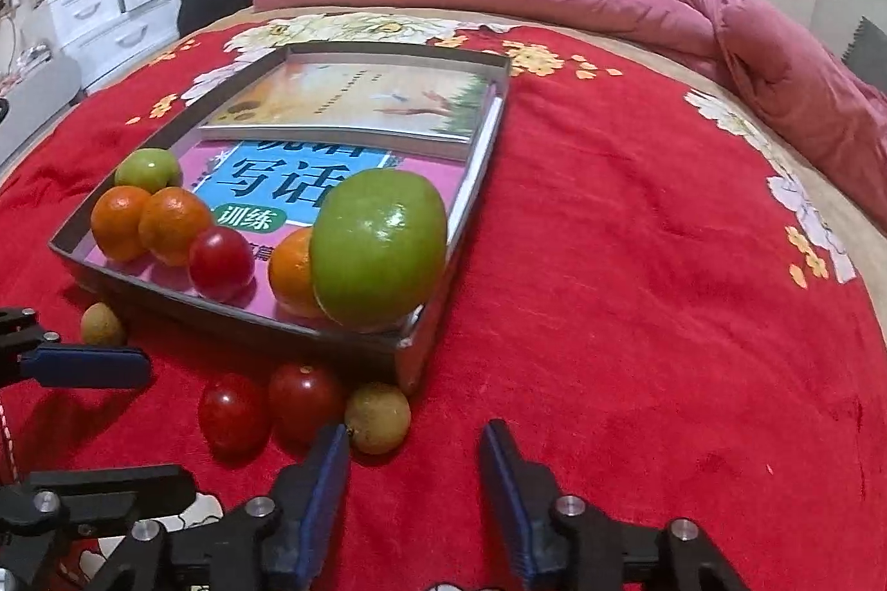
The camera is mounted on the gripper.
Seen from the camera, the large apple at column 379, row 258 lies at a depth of 103 millimetres.
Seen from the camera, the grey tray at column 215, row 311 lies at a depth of 126 millimetres.
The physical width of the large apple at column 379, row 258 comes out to 40 millimetres.
